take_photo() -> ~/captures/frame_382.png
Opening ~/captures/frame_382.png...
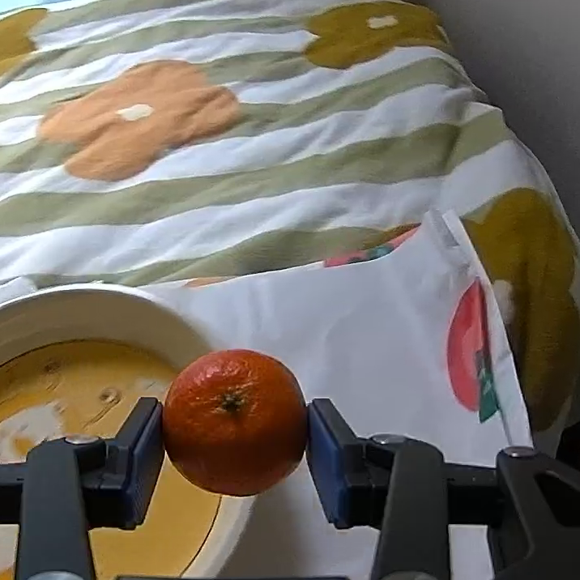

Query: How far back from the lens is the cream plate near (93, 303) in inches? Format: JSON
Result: {"value_in": 13}
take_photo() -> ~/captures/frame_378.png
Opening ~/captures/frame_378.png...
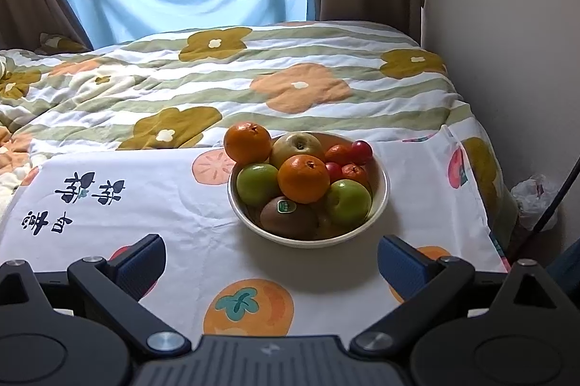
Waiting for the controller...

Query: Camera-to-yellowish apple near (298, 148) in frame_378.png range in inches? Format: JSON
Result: {"value_in": 17}
